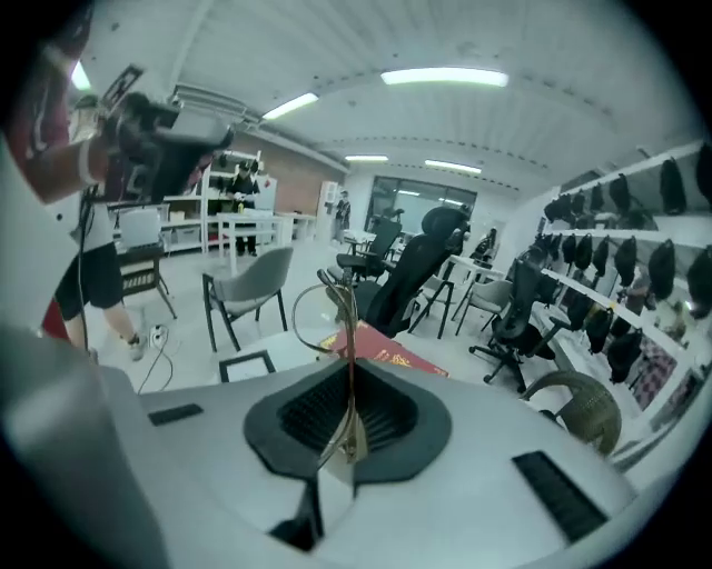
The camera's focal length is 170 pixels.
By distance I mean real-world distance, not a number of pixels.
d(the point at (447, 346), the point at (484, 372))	0.45 m.
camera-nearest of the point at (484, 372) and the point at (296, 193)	The point at (484, 372).
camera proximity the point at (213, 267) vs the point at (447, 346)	The point at (447, 346).
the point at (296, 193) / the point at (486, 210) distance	5.43 m.
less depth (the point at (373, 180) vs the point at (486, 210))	The point at (486, 210).
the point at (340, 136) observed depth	3.44 m.
